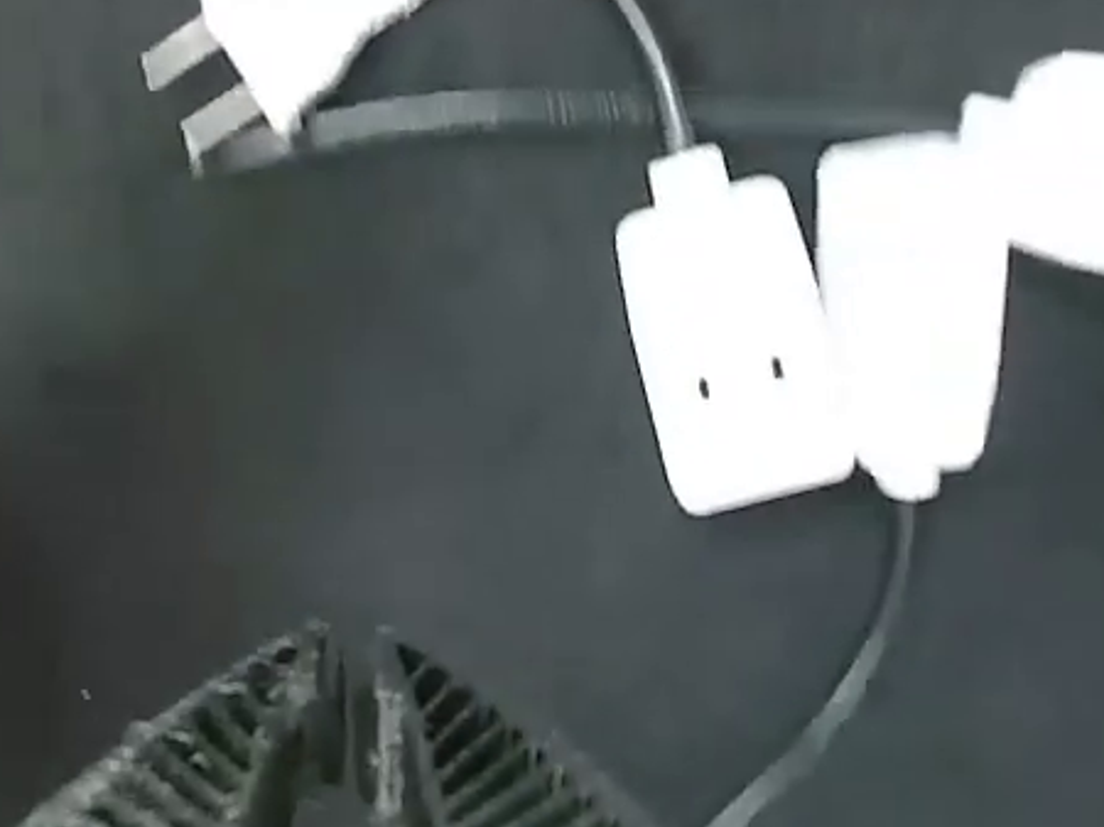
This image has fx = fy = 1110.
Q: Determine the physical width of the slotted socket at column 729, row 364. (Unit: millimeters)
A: About 30 millimeters.
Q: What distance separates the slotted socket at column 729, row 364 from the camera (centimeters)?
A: The camera is 18.2 centimeters from the slotted socket at column 729, row 364.
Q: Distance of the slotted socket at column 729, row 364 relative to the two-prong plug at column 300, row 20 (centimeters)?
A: Roughly 9.0 centimeters in a straight line.
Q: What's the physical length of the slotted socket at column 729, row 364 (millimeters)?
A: Estimated 59 millimeters.
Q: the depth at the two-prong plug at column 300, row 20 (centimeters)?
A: The depth is 18.2 centimeters.
